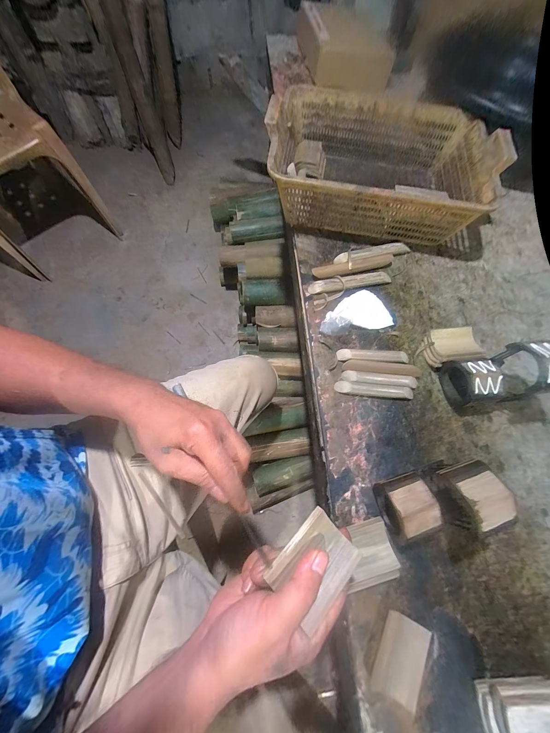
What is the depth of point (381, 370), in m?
0.412
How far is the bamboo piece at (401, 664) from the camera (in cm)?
29.8
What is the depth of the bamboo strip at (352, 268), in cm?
48.5
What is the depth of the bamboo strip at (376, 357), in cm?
42.7
